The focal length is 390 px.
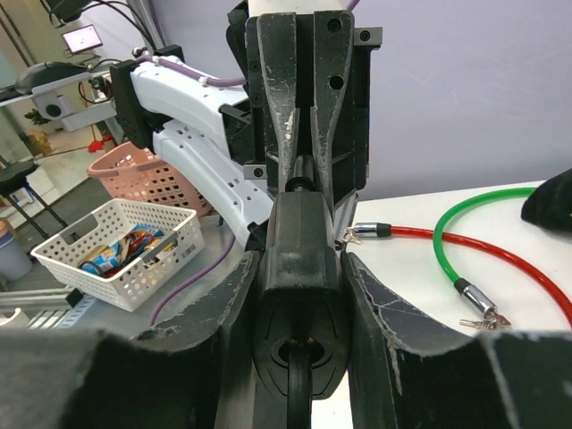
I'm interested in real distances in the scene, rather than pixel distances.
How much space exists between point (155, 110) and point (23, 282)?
3.030 m

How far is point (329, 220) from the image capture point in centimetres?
12.8

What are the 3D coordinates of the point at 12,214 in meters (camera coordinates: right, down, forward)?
(-2.528, -0.004, 3.701)

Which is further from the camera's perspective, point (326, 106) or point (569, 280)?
point (569, 280)

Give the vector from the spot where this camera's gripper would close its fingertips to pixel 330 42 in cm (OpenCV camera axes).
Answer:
(1.7, -10.8, 5.3)

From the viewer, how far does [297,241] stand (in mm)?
113

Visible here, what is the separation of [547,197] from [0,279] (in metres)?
3.481

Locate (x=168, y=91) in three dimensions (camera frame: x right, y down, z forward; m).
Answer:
(-0.131, -0.138, 0.442)

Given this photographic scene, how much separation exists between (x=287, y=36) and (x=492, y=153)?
60.2 centimetres

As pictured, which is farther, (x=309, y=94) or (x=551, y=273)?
(x=551, y=273)

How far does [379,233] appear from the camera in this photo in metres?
0.640

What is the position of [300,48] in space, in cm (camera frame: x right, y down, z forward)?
(0.8, -9.0, 20.9)

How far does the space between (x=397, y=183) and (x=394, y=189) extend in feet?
0.045

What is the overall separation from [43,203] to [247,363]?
13.112ft

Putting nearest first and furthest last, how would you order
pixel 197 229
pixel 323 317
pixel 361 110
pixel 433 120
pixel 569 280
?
pixel 323 317, pixel 361 110, pixel 569 280, pixel 433 120, pixel 197 229

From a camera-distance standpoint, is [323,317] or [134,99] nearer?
[323,317]

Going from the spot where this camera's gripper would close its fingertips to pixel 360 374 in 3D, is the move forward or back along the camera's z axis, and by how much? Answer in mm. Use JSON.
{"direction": "back", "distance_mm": 51}

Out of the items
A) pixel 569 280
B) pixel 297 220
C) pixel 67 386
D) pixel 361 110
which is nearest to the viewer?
pixel 67 386

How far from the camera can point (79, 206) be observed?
3.859 metres

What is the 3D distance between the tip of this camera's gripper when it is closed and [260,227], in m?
0.331

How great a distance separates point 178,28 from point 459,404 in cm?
78.8

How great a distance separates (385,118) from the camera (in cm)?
69.8

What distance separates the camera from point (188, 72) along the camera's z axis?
440 millimetres

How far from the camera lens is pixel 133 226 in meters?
0.937

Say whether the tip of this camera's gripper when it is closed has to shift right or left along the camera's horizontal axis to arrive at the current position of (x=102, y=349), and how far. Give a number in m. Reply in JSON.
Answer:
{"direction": "left", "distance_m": 0.025}

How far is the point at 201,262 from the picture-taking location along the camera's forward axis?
29.75 inches

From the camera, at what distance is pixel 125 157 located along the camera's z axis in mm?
1042
